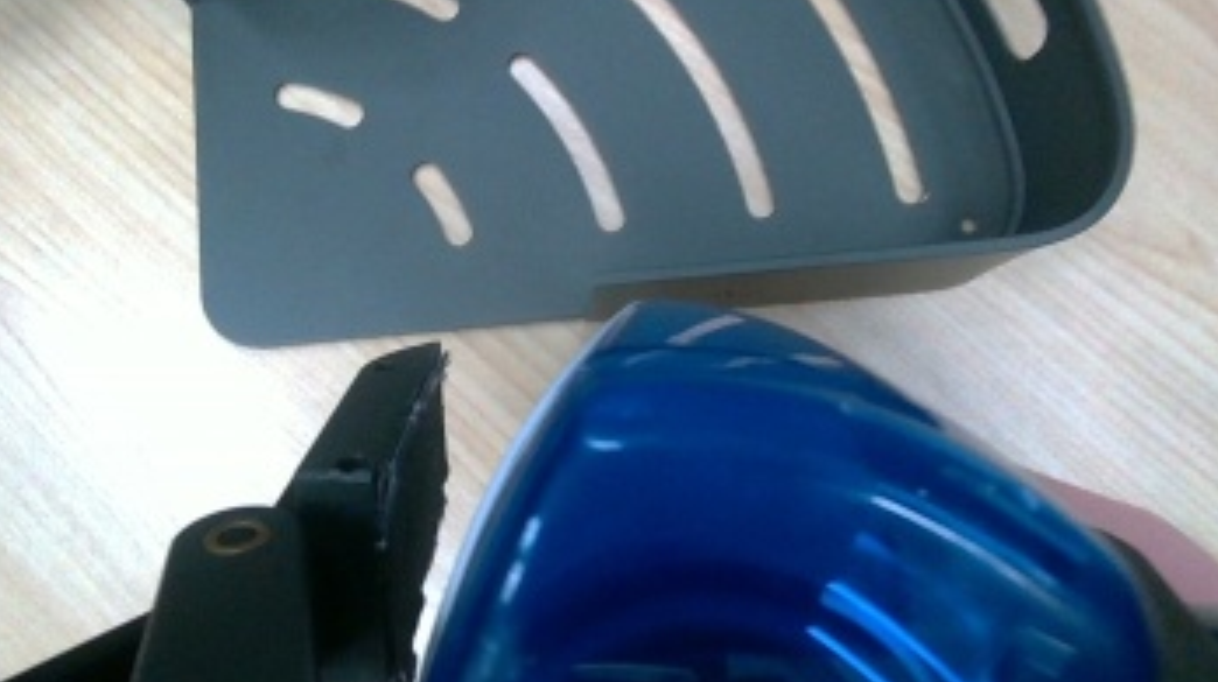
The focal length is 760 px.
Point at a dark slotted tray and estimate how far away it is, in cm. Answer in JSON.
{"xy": [334, 260], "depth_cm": 20.6}
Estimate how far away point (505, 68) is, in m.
0.21
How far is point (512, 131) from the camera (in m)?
0.21
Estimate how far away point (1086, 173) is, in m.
0.17
